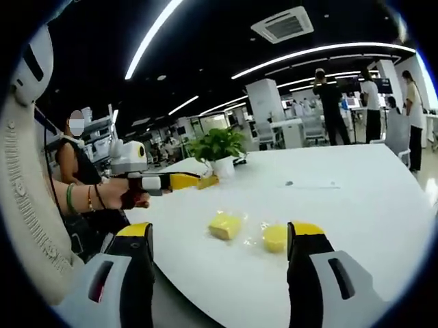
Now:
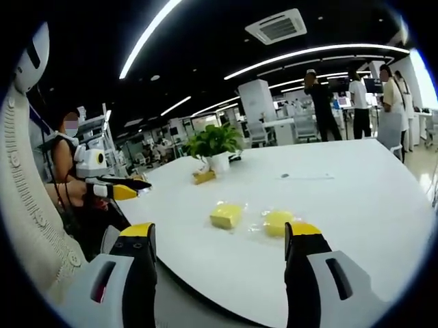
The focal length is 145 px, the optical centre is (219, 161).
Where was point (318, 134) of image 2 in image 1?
[326, 135]
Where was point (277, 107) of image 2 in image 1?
[285, 107]
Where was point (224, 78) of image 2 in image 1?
[231, 77]
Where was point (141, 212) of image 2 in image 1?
[143, 217]
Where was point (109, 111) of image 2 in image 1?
[116, 110]
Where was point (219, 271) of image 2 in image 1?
[212, 284]
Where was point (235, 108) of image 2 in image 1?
[243, 108]
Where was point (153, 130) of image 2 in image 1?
[161, 129]
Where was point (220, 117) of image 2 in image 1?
[228, 116]
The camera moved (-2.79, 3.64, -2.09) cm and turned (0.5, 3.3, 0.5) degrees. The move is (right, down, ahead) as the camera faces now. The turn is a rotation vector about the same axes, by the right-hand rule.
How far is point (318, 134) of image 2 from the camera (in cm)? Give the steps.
Same point in image 1: (326, 135)
Lens distortion: too large to triangulate
Depth ≈ 265.5 cm
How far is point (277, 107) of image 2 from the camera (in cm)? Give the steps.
Same point in image 1: (285, 107)
Lens distortion: too large to triangulate
Depth ≈ 548.4 cm
